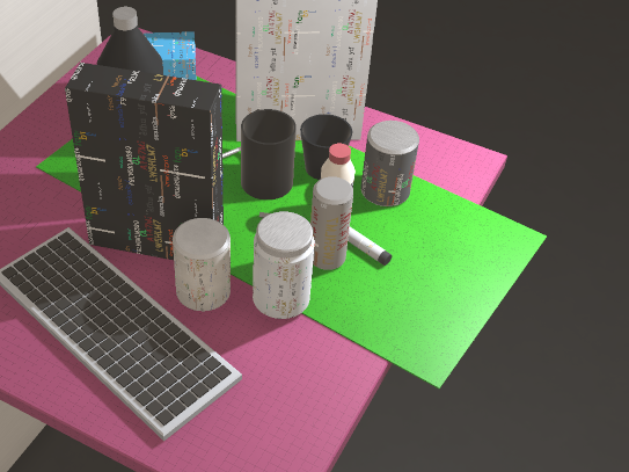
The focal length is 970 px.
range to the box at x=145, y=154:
1.22 m
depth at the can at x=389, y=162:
1.39 m
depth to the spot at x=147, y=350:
1.22 m
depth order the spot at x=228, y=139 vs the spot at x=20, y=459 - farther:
The spot at x=20, y=459
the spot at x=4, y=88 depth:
1.61 m
